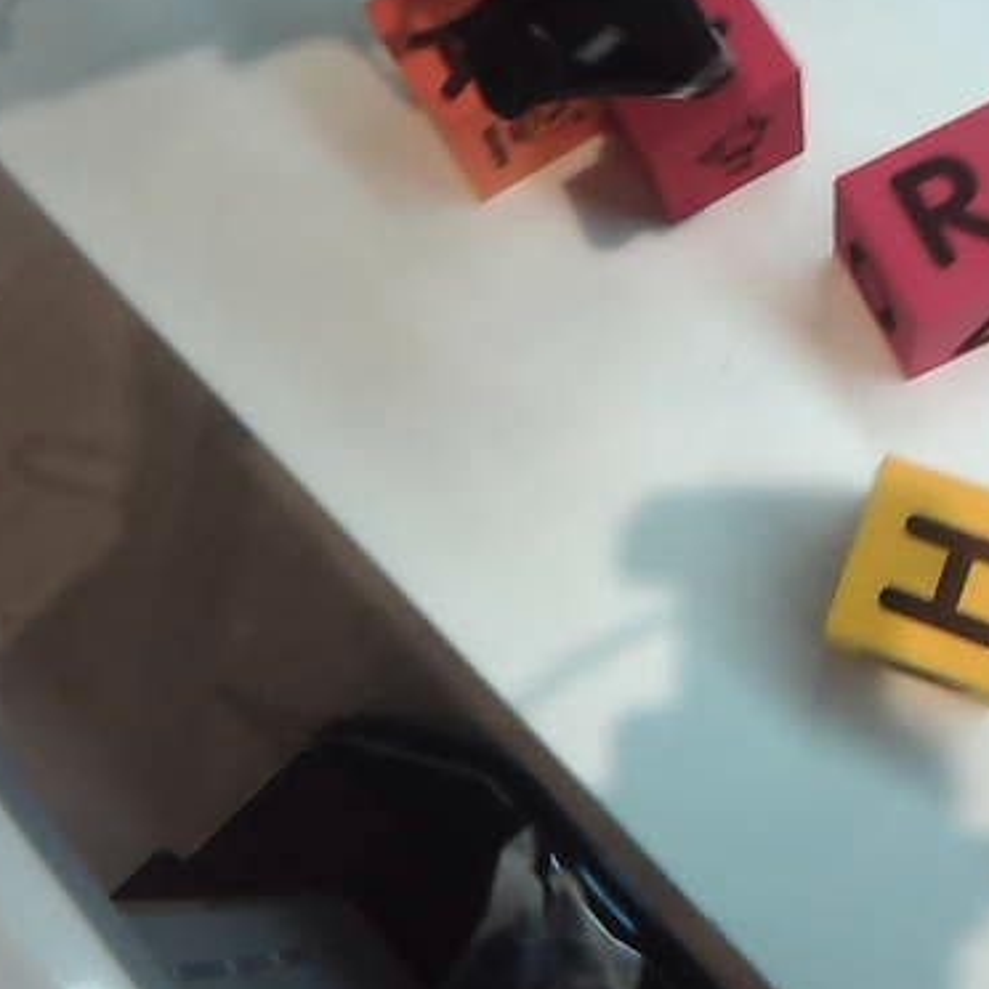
How distant is the orange block at (495, 150) from the gripper fingertips?
Answer:
322 mm.
How distant is the pink-red block at (963, 248) from the gripper fingertips?
Answer:
264 mm.
